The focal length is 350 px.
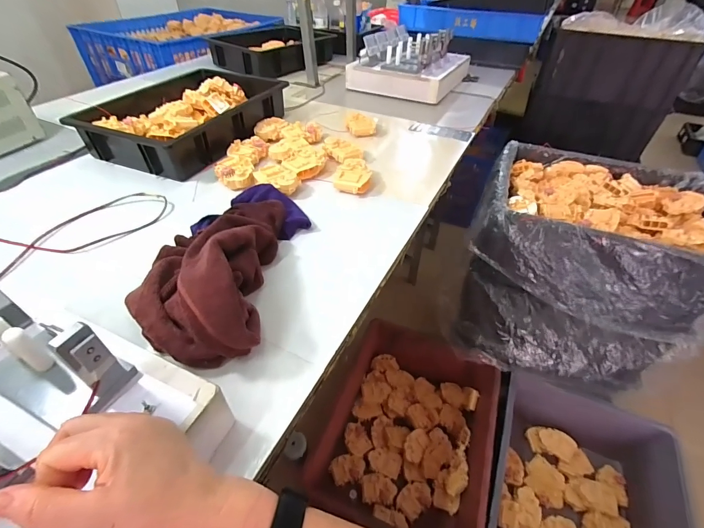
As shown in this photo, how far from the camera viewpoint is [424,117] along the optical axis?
109.6cm

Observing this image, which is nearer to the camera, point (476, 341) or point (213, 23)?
point (476, 341)

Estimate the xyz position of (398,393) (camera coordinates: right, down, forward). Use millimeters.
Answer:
(146, 405, 1092)

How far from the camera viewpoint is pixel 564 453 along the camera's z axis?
1.010m

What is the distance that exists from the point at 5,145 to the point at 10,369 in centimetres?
72.3

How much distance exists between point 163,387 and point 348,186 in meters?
0.476

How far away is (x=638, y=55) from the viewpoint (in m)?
1.302

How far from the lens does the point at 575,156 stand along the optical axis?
1016 mm

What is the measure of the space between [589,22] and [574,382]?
1376mm

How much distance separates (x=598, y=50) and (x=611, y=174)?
70.8cm

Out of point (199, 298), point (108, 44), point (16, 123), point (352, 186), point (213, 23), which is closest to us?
point (199, 298)

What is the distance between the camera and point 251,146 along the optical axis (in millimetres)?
778

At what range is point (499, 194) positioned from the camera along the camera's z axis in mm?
845

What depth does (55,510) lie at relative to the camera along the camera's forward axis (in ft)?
0.668

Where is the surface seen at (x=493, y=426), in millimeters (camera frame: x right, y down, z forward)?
(354, 409, 875)

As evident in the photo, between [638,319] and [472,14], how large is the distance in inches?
50.51

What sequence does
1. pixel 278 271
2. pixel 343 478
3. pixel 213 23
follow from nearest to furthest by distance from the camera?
pixel 278 271 → pixel 343 478 → pixel 213 23

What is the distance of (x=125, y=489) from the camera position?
0.707ft

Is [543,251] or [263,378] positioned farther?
[543,251]

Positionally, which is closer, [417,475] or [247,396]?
[247,396]

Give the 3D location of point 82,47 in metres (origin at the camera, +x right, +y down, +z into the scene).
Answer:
(-1.110, -0.893, 1.432)

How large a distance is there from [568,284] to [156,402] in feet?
2.652

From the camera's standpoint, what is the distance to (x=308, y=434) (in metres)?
0.843
